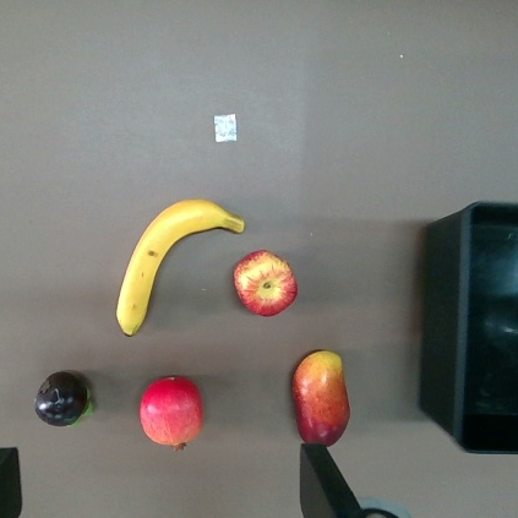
<question>Would you mind estimating how wide the small red apple at x=265, y=279 is? Use a full sentence.</question>
<answer>Side to side, the width of the small red apple at x=265, y=279 is about 6.3 cm.</answer>
<question>How far is the small red apple at x=265, y=279 from me, looking through this camera? Use a full sentence.</question>
<answer>By my estimate, the small red apple at x=265, y=279 is 51.7 cm from the camera.</answer>
